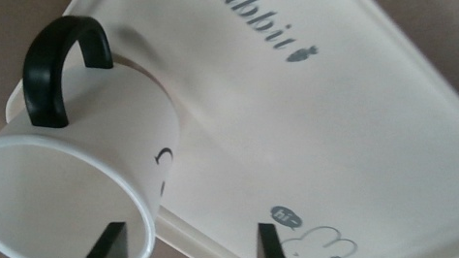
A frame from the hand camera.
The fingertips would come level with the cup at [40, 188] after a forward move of 4.8 centimeters.
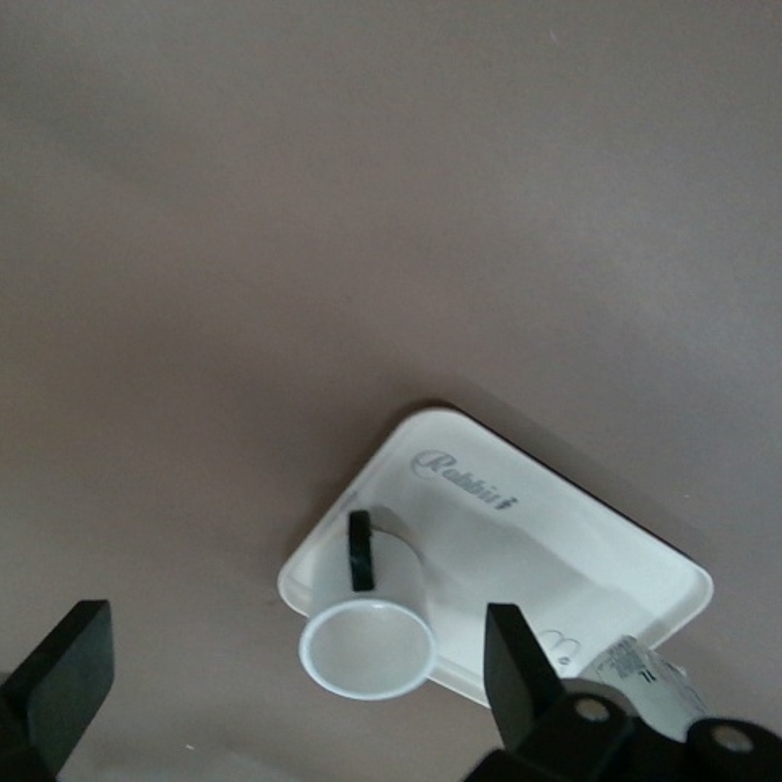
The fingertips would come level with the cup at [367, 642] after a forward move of 30.7 centimeters.
